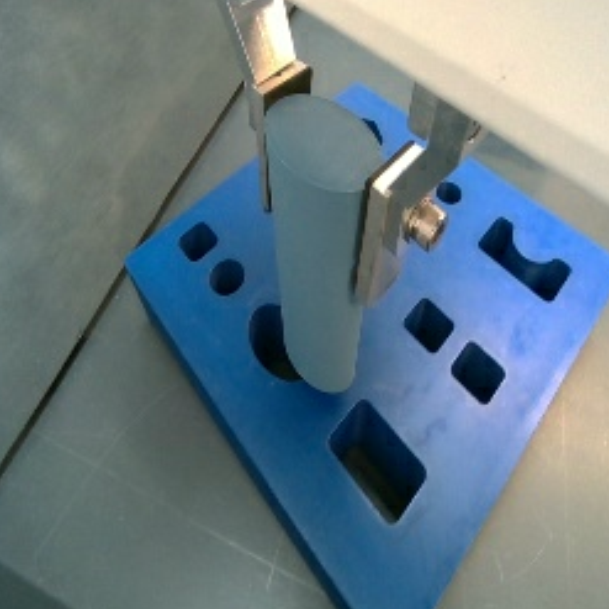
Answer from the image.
Q: what is distance of the surface at <198, 181> to the camera
A: Approx. 364 millimetres
Q: If you stretched a string from the surface at <198, 181> straight to the surface at <181, 484>, how long would it be?
A: Approx. 215 millimetres
Q: Which has more distance from the camera: the surface at <474, 102> or the surface at <18, 329>?
A: The surface at <18, 329>
Q: Range to the surface at <477, 321>?
A: Approx. 224 millimetres
Q: which one closer to camera, the surface at <331, 255> or the surface at <181, 484>?
A: The surface at <331, 255>
Q: How far does the surface at <240, 35> lie from the point of view of this shot?
A: Approx. 120 millimetres
